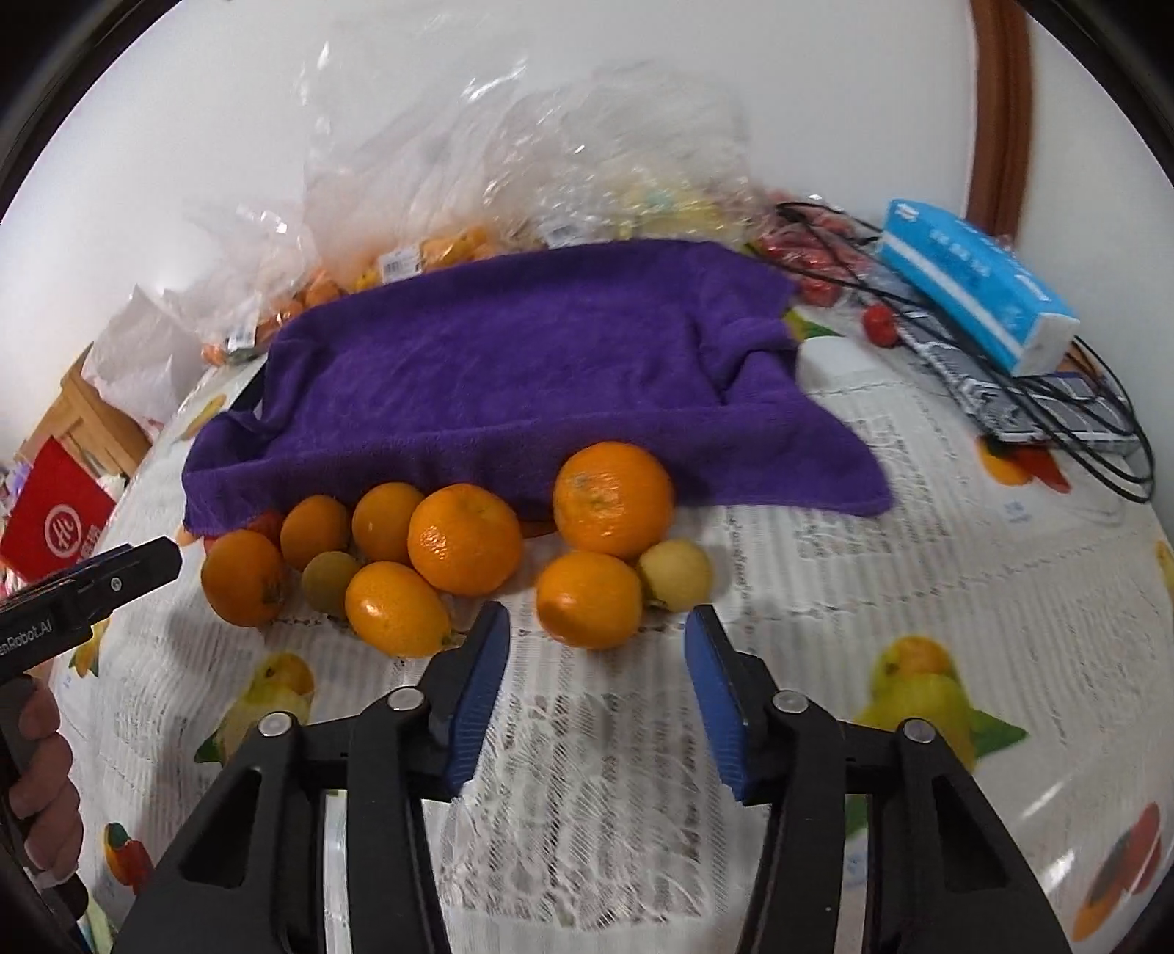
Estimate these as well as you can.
Of the purple towel and the fruit, which lies nearer to the camera?
(A) the purple towel
(B) the fruit
(B) the fruit
dist the worktop located at (844,588) to the fruit located at (463,540)?
(A) 5.9 cm
(B) 8.9 cm
(C) 13.5 cm
(C) 13.5 cm
Check whether the width of the fruit is under 3 cm.
(A) No
(B) Yes
(A) No
Depth reading at the worktop?
(A) 14.4 cm
(B) 25.7 cm
(A) 14.4 cm
